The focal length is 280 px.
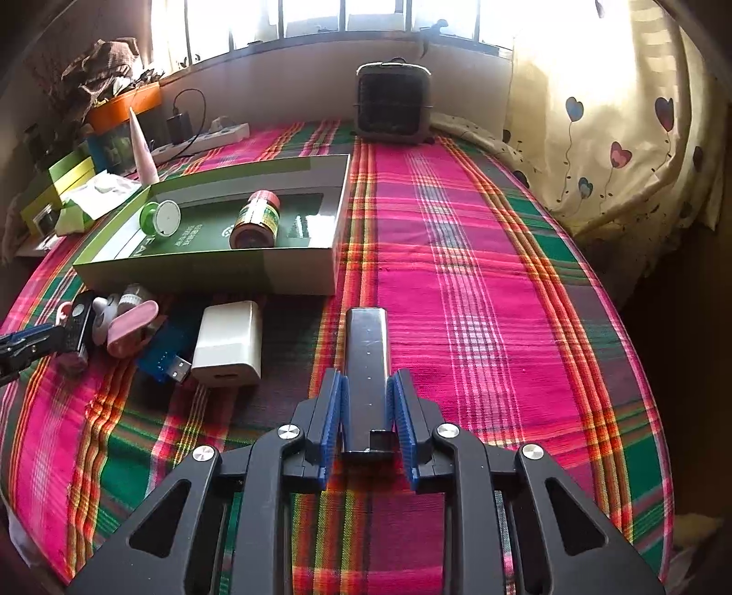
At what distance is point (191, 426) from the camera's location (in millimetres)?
109

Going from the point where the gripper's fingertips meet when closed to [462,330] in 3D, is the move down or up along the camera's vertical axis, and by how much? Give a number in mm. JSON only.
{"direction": "up", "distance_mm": 24}

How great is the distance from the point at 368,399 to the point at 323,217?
0.16 metres

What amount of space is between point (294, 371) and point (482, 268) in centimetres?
14.0

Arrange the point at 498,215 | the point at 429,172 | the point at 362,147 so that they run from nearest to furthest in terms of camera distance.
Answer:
the point at 498,215 < the point at 429,172 < the point at 362,147

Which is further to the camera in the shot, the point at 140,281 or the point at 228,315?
the point at 140,281

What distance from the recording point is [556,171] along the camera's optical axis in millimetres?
355

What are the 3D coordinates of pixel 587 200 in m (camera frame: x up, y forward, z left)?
(0.172, 0.323, -0.360)

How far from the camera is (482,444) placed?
68 millimetres

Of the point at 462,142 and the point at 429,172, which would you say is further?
the point at 462,142

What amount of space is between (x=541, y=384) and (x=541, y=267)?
10.6cm

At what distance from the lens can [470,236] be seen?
20.9cm

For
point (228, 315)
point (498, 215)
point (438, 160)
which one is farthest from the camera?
point (438, 160)

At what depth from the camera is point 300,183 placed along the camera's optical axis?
25.0 centimetres

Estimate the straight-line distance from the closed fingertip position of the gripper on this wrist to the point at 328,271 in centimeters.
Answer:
6.3

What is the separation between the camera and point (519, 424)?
0.365 ft

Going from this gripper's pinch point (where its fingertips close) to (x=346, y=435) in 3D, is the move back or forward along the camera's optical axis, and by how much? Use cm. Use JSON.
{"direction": "back", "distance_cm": 3.2}

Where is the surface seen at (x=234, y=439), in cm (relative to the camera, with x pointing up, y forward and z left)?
(-6.0, 10.8, 5.9)

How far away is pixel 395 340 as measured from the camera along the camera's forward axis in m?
0.14

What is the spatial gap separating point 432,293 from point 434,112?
0.51m

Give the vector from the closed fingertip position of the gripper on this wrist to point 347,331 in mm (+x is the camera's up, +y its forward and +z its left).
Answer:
(25, 6, 9)

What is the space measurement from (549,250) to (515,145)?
0.41 m

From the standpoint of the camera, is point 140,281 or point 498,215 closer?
point 140,281

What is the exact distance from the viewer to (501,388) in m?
0.12

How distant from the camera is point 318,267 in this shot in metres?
0.15

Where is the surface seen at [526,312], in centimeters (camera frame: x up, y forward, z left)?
(-0.3, 15.7, -10.3)

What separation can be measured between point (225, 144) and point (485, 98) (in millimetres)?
532
